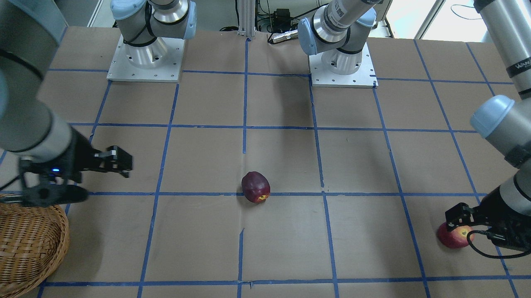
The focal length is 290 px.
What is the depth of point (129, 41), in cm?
98.4
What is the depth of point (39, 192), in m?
0.401
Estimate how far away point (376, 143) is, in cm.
96.1
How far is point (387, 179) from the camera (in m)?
0.901
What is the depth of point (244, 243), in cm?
78.0
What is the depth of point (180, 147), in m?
0.917
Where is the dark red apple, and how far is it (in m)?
(256, 187), 0.793 m
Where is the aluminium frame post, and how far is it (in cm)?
(247, 8), 108.8 cm
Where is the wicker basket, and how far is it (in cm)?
(34, 241), 74.0 cm
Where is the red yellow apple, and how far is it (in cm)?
(456, 239), 75.8 cm
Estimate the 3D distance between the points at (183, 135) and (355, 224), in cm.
59.9
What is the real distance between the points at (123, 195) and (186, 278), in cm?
30.5
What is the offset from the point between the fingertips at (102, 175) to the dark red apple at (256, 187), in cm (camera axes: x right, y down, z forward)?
30.1, 5.2, 21.3
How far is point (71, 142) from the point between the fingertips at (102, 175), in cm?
17.6
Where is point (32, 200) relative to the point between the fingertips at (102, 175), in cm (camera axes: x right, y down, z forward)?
0.9, 1.9, -18.4
